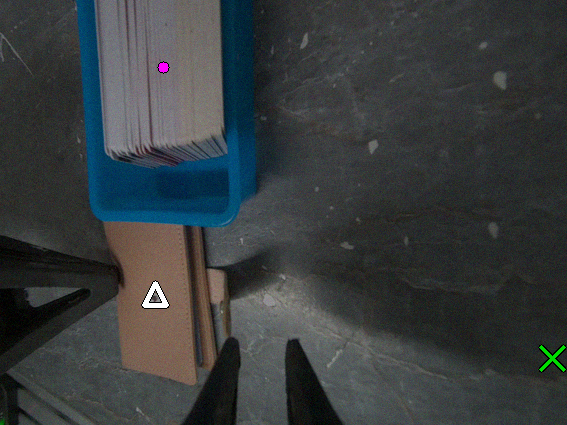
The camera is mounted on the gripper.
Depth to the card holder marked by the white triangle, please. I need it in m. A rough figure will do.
0.15 m.
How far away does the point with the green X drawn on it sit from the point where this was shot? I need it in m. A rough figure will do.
0.11 m.
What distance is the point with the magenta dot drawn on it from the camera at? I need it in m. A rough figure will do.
0.10 m.
